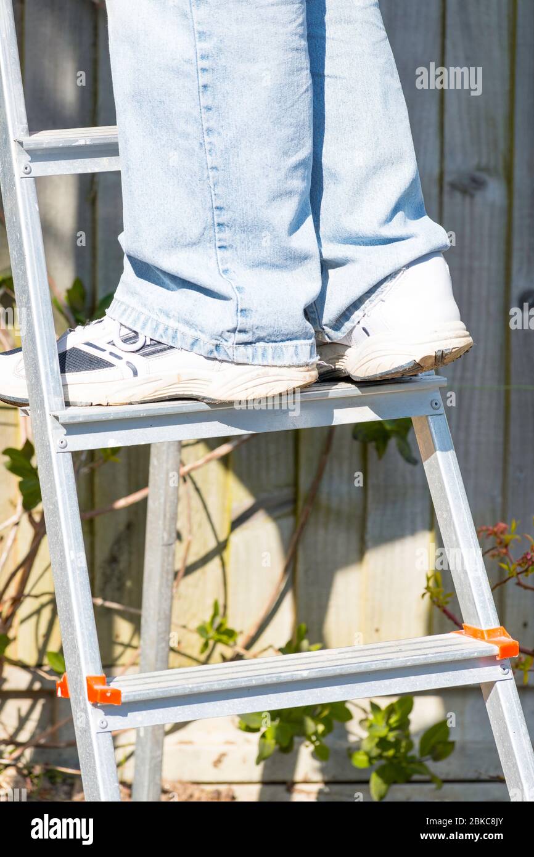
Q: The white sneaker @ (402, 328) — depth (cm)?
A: 125.1
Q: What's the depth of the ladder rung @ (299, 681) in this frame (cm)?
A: 120.7
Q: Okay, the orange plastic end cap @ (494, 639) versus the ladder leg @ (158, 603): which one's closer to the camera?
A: orange plastic end cap
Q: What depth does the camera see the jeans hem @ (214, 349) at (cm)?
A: 122.5
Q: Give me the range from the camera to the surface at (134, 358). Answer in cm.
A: 124.6
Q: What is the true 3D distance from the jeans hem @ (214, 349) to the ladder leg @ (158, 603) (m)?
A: 0.562
